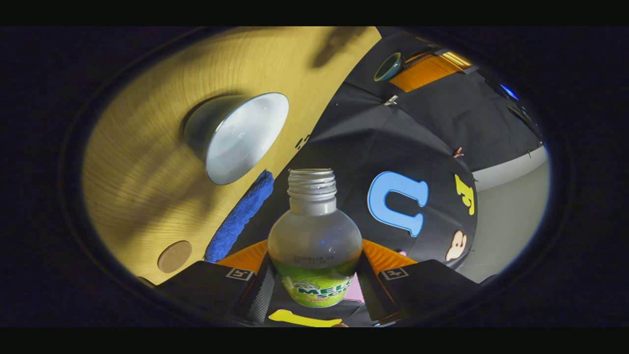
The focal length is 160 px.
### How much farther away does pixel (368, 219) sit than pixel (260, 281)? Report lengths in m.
~0.473 metres

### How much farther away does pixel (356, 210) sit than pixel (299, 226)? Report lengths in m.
~0.465 metres

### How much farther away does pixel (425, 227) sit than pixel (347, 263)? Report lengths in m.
~0.452 metres

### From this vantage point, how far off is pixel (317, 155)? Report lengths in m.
~0.652 metres

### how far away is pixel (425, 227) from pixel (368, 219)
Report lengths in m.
~0.305 metres

